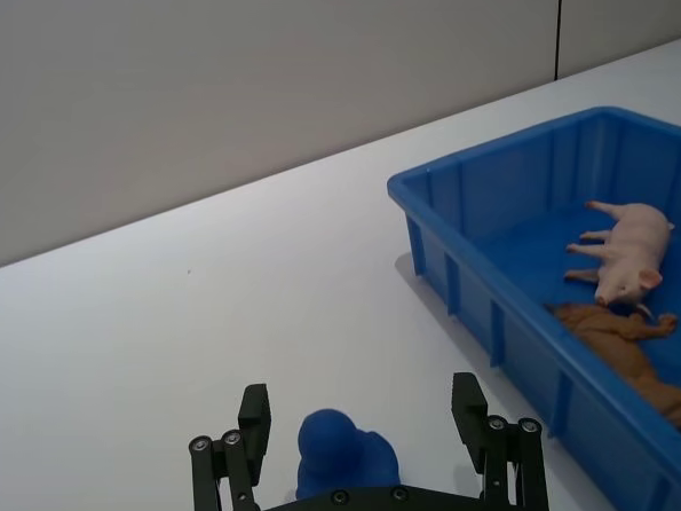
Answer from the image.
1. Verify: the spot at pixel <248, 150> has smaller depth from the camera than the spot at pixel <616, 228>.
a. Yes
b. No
b. No
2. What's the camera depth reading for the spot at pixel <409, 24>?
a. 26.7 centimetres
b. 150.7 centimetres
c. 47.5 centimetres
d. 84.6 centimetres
c. 47.5 centimetres
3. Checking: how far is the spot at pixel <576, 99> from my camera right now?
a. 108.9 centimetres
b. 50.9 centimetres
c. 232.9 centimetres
b. 50.9 centimetres
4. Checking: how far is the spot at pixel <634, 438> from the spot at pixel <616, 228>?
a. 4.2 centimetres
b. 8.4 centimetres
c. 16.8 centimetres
c. 16.8 centimetres
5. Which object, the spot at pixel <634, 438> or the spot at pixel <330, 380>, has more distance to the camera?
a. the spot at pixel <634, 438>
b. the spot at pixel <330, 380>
b. the spot at pixel <330, 380>
